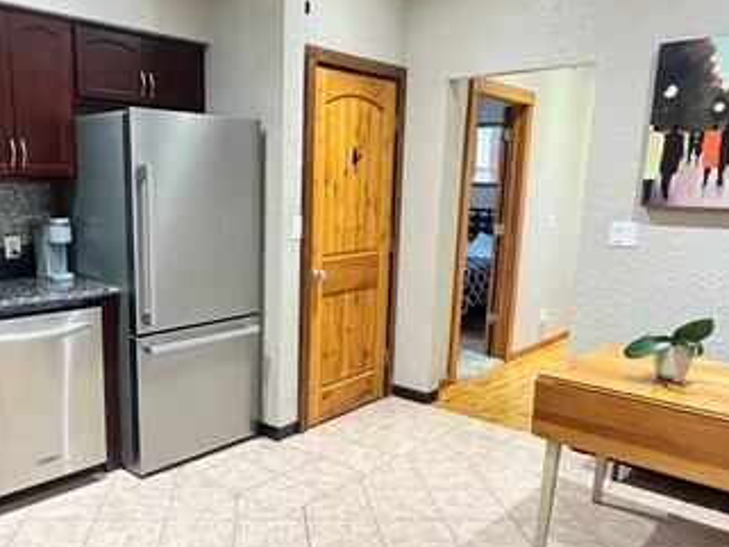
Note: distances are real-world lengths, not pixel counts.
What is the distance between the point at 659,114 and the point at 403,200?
1437mm

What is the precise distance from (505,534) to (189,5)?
2.94 m

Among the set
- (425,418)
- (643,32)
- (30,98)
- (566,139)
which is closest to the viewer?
(30,98)

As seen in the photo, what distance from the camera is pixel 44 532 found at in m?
2.41

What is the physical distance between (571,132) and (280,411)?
3.63 m

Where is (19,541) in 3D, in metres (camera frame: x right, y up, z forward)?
(-1.34, -1.04, 2.33)

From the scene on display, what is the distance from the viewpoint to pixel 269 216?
339cm

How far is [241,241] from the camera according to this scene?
3.29 metres

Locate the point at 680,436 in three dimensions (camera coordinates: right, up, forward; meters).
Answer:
(0.94, -0.51, 2.18)

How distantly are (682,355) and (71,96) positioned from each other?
105 inches

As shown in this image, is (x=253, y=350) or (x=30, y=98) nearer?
(x=30, y=98)

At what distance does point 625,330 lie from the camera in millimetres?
3536

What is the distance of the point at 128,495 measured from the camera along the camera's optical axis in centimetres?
277

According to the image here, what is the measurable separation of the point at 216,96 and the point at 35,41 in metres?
1.01

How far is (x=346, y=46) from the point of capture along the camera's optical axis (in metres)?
3.66

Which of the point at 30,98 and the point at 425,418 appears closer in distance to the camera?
the point at 30,98

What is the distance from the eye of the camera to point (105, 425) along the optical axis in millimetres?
2876

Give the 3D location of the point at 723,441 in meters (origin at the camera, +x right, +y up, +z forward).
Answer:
(1.03, -0.50, 2.11)

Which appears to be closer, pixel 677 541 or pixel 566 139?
pixel 677 541

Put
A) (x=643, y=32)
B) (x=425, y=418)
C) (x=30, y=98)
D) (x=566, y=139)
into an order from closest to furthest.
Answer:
(x=30, y=98)
(x=643, y=32)
(x=425, y=418)
(x=566, y=139)

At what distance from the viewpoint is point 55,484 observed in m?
2.77

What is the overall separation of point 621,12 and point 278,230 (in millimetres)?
1916

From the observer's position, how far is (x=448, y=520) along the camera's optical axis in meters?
2.80
